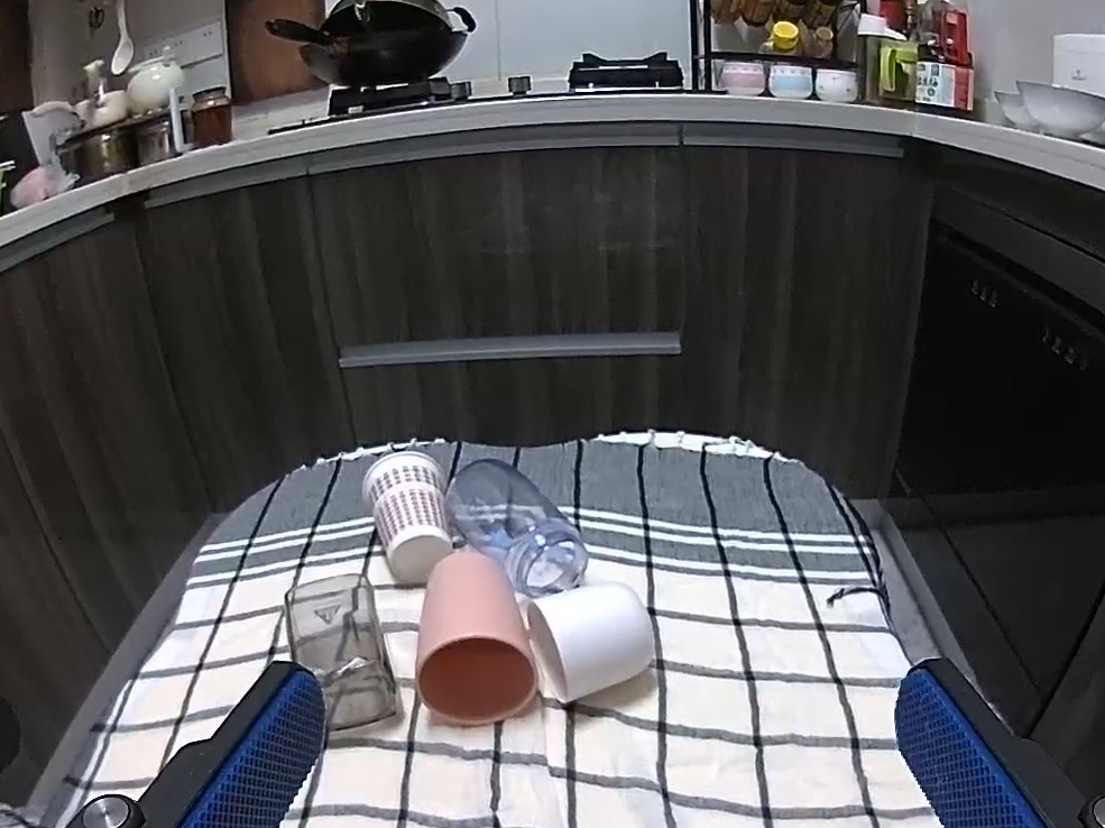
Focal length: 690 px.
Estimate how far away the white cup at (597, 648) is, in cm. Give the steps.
Physical size ≈ 6.5 cm
Edge pixels: (577, 588), (610, 687)
Apparent size = √((610 - 577)² + (687 - 588)²) = 104 px
Depth = focal length × physical size / apparent size = 690 × 6.5 / 104 = 43.1 cm
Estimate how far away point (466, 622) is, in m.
0.399
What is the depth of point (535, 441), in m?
1.241
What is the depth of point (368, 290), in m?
1.093
